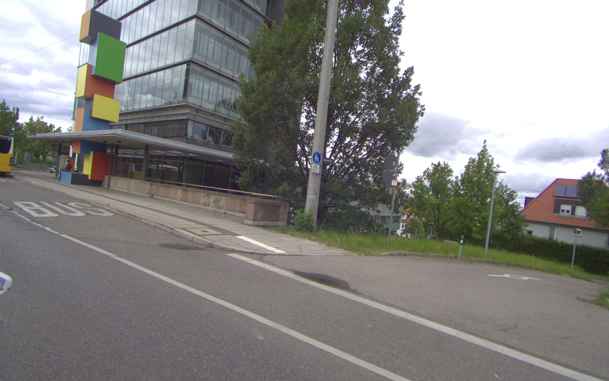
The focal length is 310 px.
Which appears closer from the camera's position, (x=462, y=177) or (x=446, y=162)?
(x=462, y=177)

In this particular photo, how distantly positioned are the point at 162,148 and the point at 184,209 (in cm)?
917

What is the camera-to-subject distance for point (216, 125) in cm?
2628

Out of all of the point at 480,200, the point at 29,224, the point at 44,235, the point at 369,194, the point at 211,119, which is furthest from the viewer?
the point at 211,119

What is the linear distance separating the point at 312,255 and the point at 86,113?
23.1 metres

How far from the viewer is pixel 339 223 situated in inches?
553

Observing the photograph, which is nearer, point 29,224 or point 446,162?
point 29,224

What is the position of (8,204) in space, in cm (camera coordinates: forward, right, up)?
(1104, -1048, -18)

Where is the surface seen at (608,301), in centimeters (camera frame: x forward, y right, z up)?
(745, 721, -234)

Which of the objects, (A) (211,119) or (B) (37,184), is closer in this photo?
(B) (37,184)

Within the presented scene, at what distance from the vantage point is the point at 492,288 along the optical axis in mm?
7393

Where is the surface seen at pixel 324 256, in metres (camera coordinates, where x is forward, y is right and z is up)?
(8.21, 0.48, -1.46)

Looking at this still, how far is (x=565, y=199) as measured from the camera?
41482 millimetres

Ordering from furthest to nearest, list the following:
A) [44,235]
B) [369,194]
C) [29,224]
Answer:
[369,194] → [29,224] → [44,235]

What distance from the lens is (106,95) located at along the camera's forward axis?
23.6 metres

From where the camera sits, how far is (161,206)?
47.8ft

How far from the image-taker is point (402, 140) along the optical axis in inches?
626

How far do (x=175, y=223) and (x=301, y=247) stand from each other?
4.00 meters

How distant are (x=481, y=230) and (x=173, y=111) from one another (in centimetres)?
2587

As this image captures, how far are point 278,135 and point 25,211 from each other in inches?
423

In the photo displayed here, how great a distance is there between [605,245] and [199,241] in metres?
50.2

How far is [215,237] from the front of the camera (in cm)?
842

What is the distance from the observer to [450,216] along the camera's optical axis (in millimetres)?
25065
